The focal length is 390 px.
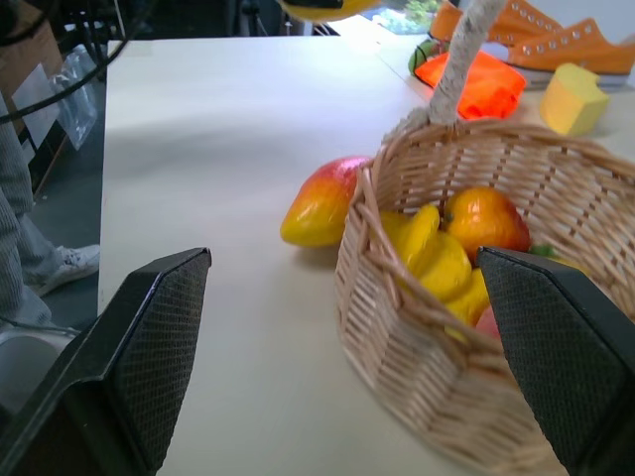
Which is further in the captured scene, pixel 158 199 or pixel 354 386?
pixel 158 199

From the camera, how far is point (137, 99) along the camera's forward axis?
472 millimetres

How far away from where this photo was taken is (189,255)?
0.09 meters

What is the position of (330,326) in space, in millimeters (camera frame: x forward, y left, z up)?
(258, -13, -59)

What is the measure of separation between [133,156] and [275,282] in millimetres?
215

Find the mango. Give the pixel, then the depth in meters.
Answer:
[319,202], 0.278 meters

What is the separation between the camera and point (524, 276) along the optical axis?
81 millimetres

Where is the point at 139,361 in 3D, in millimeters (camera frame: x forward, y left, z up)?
(62, 27, -20)

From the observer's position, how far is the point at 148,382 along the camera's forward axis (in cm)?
6.4

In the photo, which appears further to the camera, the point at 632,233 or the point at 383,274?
the point at 632,233

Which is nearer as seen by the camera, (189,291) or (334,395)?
(189,291)

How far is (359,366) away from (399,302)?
79 mm

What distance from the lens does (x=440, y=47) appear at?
0.58 metres

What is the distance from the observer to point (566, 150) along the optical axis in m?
0.27

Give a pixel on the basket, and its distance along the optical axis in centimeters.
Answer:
(467, 297), 23.2 centimeters

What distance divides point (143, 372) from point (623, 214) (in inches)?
11.82

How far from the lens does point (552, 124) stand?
1.673ft

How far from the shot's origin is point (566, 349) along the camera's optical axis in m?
0.07

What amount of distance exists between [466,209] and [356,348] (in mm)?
134
